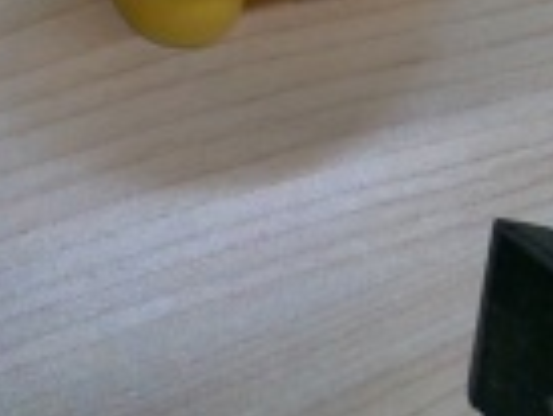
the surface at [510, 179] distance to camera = 19 cm
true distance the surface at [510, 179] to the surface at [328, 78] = 4 cm
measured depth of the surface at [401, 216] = 18 cm
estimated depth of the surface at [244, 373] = 15 cm
